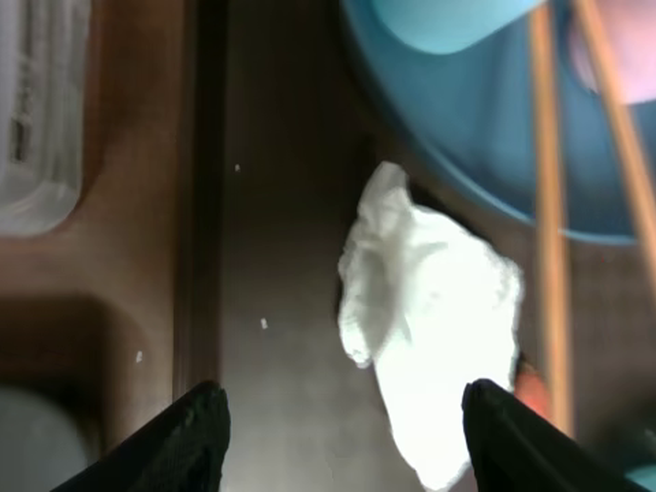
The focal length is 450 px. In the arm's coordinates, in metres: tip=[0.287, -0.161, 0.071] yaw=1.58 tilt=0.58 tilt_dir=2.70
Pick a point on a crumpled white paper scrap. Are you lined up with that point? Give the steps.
Crumpled white paper scrap: at (439, 325)
Going straight down, the gripper lands at: (283, 346)
Gap right in the image: about 0.051 m
Gap up in the image: about 0.010 m
Image right, in the arm's axes = (cos(yaw), sin(yaw)) = (cos(1.58), sin(1.58)) = (-0.009, 1.000)
Image up, in the arm's axes = (-sin(yaw), cos(yaw)) = (-1.000, -0.009)
Move = gap right * image right + gap up * image up = 0.051 * (-0.009, 1.000) + 0.010 * (-1.000, -0.009) = (-0.010, 0.051) m
Target = tip + move = (0.287, -0.161) + (-0.010, 0.051) = (0.277, -0.110) m
Length of the move = sqrt((-0.010)^2 + 0.051^2) = 0.052 m
Lined up (within 0.02 m)? 0.052 >= 0.02, so no
